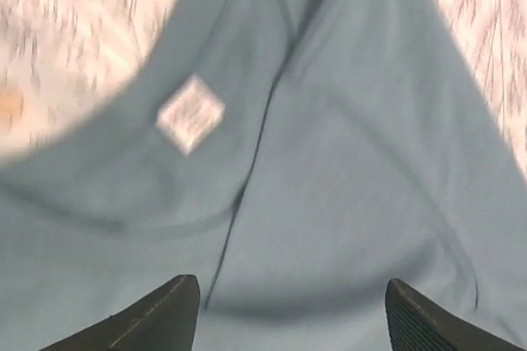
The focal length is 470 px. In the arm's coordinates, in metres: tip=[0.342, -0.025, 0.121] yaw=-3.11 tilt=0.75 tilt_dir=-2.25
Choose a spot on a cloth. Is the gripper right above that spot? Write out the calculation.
Cloth: pixel (340, 180)
Where the gripper would land: (183, 209)
Gap right in the picture ≈ 0.094 m
Gap up in the picture ≈ 0.004 m
Picture right, in the arm's axes = (cos(yaw), sin(yaw)) = (cos(-3.11), sin(-3.11)) = (-1.000, -0.032)
Picture up, in the arm's axes = (-sin(yaw), cos(yaw)) = (0.032, -1.000)
Move = gap right * picture right + gap up * picture up = 0.094 * (-1.000, -0.032) + 0.004 * (0.032, -1.000) = (-0.094, -0.007) m
Goal = tip + move = (0.342, -0.025) + (-0.094, -0.007) = (0.248, -0.032) m
Distance to move = sqrt((-0.094)^2 + (-0.007)^2) = 0.094 m
Lined up (within 0.02 m)? 0.094 >= 0.02, so no
